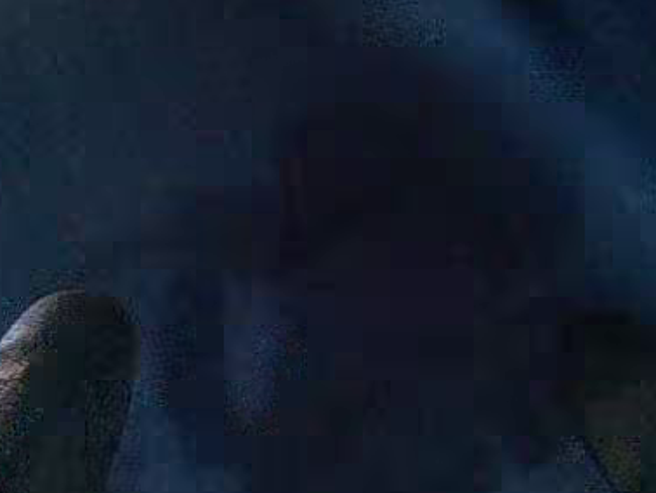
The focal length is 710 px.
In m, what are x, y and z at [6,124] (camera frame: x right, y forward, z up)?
(-0.051, 0.113, 0.019)

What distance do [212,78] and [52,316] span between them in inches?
1.55

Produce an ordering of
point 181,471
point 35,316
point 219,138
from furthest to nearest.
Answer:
point 181,471 > point 219,138 > point 35,316

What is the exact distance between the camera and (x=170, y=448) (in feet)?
0.427

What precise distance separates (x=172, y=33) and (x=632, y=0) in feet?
0.191

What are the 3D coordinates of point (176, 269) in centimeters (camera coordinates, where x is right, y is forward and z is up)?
(-2.5, 11.8, -0.4)

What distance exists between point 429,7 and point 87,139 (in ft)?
0.186

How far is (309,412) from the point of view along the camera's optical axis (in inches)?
4.82

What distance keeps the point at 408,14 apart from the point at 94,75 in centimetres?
4.9

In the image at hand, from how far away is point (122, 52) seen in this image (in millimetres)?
102

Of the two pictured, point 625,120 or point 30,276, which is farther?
point 30,276

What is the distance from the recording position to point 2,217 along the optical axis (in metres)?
0.119

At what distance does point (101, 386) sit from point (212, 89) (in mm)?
44

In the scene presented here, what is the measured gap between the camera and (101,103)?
10.8 cm

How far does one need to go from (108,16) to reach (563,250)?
0.230 ft

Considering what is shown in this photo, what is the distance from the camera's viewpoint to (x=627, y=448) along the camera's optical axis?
0.086 m

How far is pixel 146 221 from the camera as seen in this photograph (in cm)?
11.5

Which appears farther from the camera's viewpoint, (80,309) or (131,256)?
(131,256)

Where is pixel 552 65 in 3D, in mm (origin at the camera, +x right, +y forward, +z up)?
(27, 87, 22)

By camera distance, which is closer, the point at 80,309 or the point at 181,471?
the point at 80,309

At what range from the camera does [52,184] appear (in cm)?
11.5

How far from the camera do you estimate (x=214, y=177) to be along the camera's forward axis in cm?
10.9

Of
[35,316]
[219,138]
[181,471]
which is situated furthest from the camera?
[181,471]
